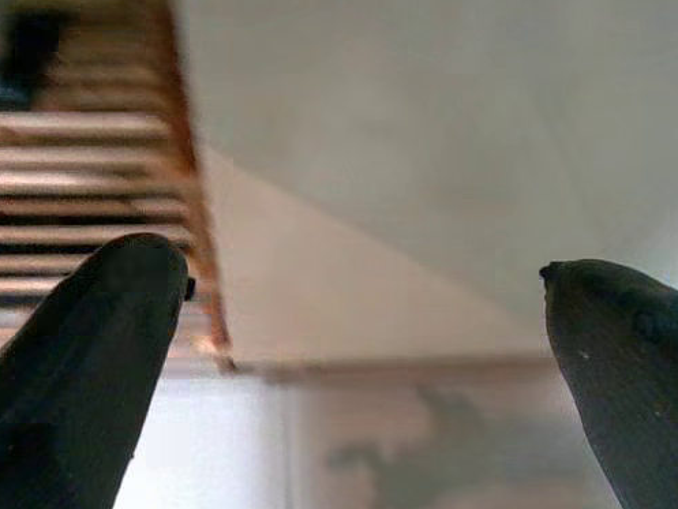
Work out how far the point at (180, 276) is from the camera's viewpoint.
10.1 centimeters
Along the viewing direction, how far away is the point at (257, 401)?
83.9 centimeters
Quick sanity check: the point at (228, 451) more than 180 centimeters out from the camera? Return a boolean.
False
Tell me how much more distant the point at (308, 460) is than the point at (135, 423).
73.1 centimeters
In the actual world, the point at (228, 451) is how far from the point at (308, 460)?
11.7 centimeters
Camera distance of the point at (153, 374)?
8.9 centimeters
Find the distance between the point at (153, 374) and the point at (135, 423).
0.9 centimeters
